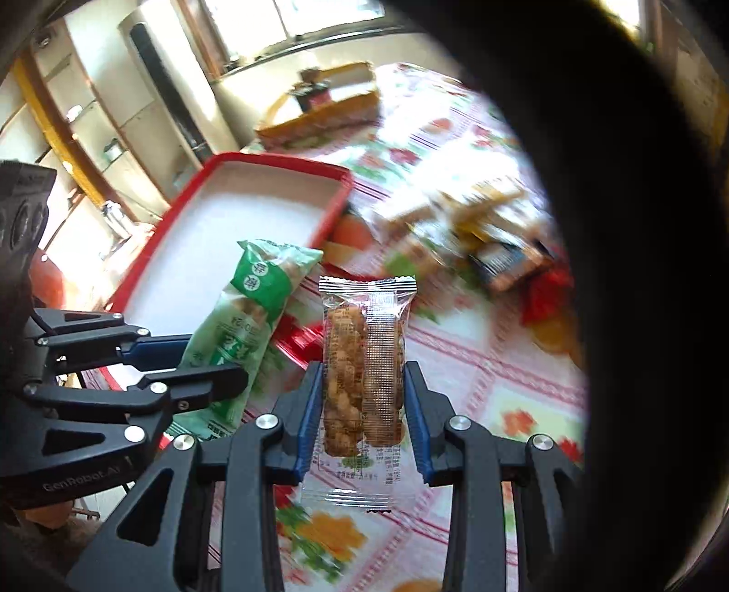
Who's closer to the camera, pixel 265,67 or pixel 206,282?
pixel 206,282
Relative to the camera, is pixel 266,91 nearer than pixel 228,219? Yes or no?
no
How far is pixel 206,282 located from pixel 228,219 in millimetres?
75mm
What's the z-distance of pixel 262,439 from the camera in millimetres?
67mm
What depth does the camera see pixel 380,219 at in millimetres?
247mm
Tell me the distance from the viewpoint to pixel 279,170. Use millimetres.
276mm
